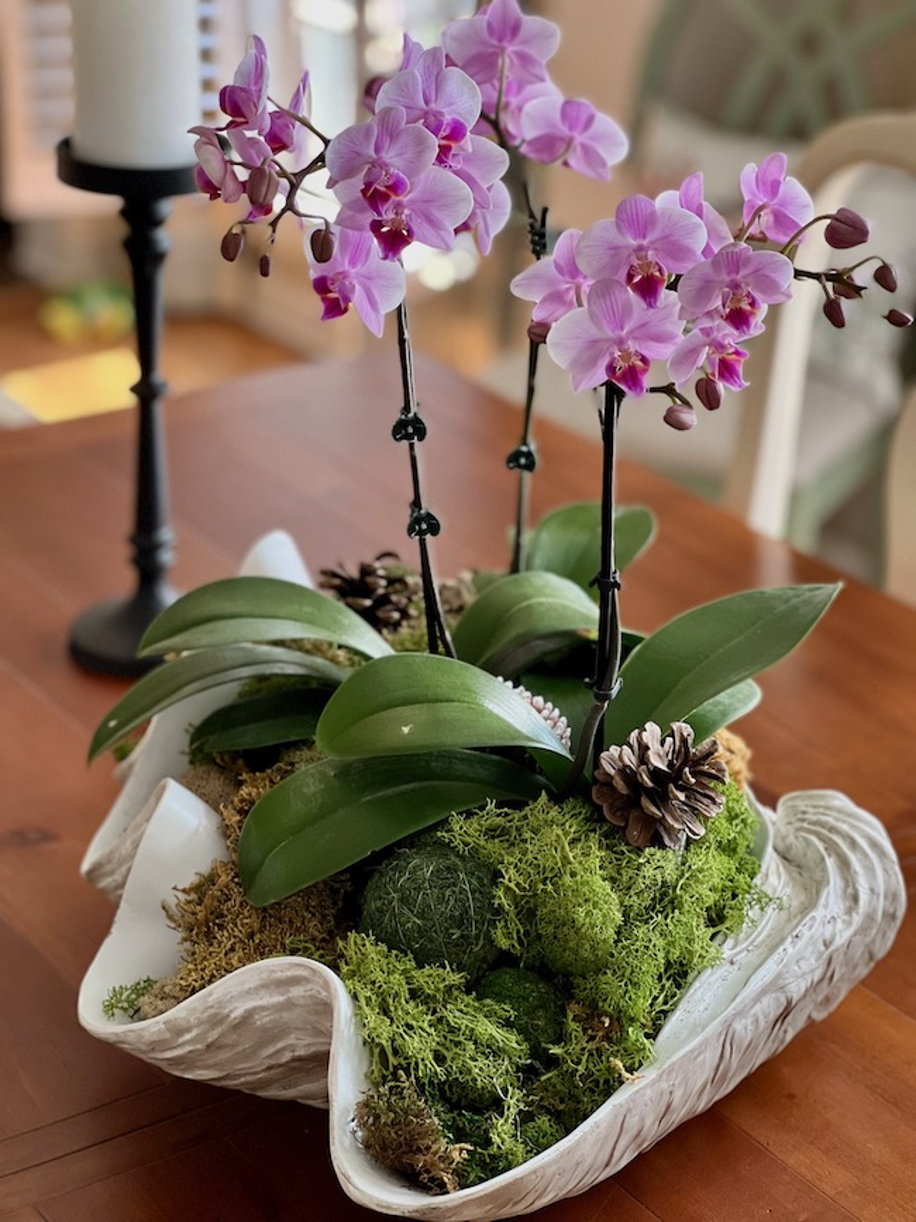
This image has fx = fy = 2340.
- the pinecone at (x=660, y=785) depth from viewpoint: 1010 millimetres.
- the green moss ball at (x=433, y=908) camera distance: 999 millimetres.
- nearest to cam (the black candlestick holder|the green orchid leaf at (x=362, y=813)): The green orchid leaf.
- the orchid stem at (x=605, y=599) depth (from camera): 994 millimetres.
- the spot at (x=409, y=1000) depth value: 977 millimetres.
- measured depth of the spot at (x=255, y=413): 1755 millimetres.
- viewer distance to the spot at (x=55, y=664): 1404 millimetres.
